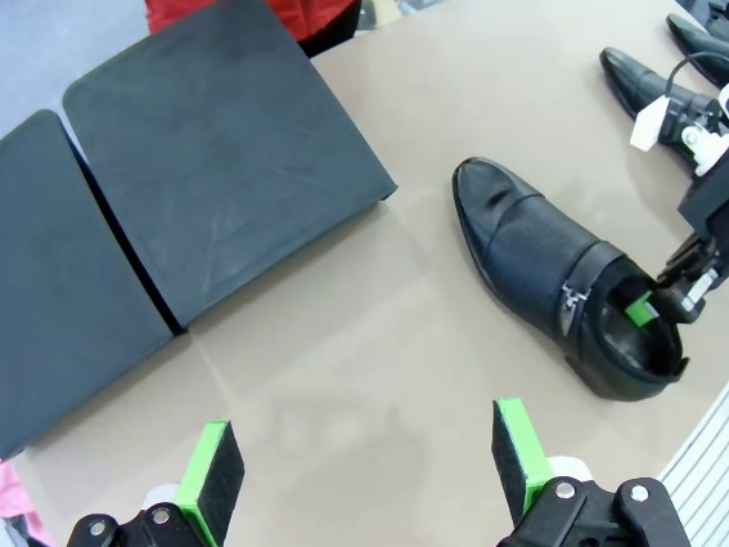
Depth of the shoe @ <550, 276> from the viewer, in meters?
0.366 m, roughly.
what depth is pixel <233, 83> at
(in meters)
0.374 m.
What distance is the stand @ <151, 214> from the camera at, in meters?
Its depth is about 0.351 m.
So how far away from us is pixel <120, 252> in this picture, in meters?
Its depth is about 0.343 m.
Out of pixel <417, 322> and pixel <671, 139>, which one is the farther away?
Pixel <417, 322>, it's more distant.
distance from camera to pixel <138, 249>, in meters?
0.346 m from the camera.
